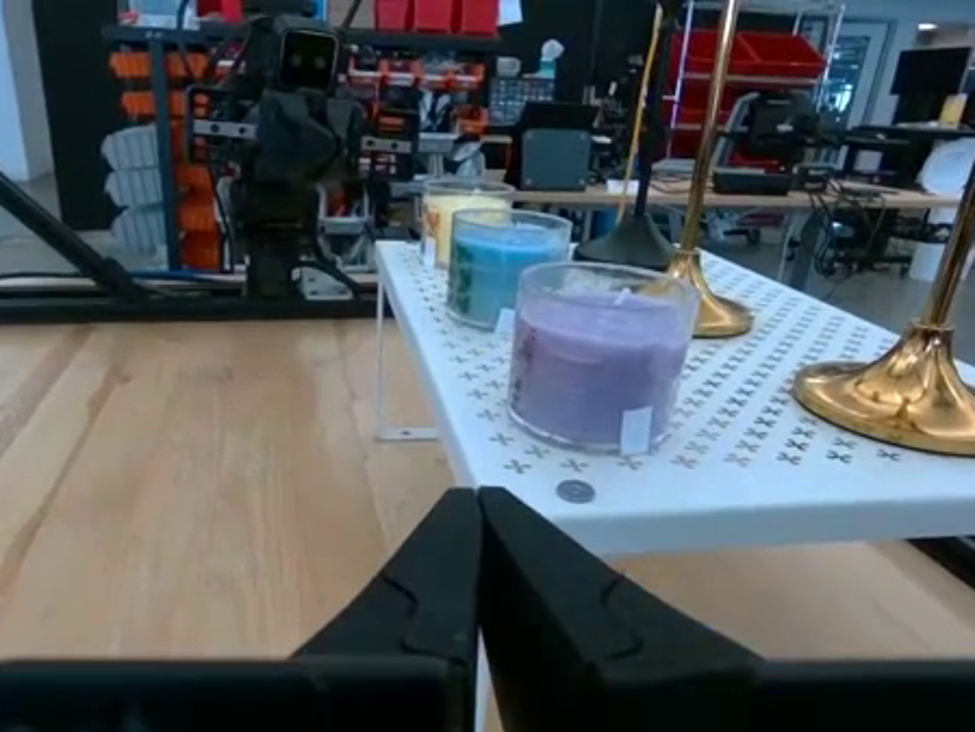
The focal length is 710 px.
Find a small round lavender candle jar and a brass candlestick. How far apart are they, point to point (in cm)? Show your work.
Small round lavender candle jar: pixel (606, 316), depth ≈ 18.7 cm
Brass candlestick: pixel (902, 400), depth ≈ 21.5 cm
Offset in the image plane ≈ 10.2 cm
Depth offset = 21.5 - 18.7 = 2.8 cm
Distance = √(offset in the image plane² + depth offset²) = √(10.2² + 2.8²) = 10.6 cm
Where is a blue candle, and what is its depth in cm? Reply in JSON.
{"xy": [504, 240], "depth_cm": 28.6}
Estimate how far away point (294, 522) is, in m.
0.402
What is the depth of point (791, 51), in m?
3.865
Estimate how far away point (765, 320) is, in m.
0.326
